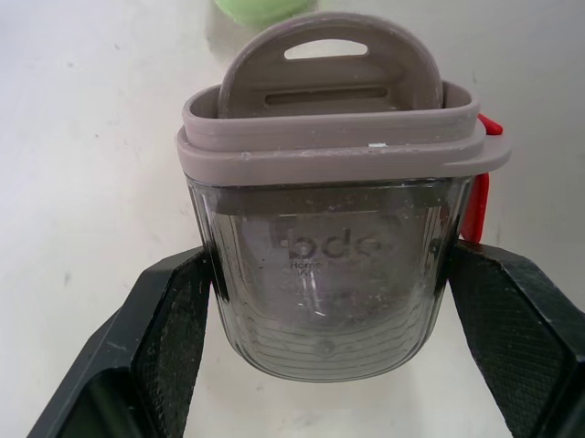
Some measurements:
Question: Can you measure the spot at pixel (x=505, y=321) to the spot at pixel (x=416, y=164)?
a: 36 millimetres b: 65 millimetres
Answer: a

Question: Tell me how far it is between the spot at pixel (x=266, y=166) and the spot at pixel (x=388, y=172).
a: 12 millimetres b: 24 millimetres
Answer: b

Question: Tell me the distance from the camera to the spot at pixel (x=416, y=164).
a: 68 millimetres b: 48 millimetres c: 134 millimetres d: 95 millimetres
Answer: a

Question: Guess how far the spot at pixel (x=372, y=208) is from the lens.
a: 159 millimetres b: 76 millimetres
Answer: b

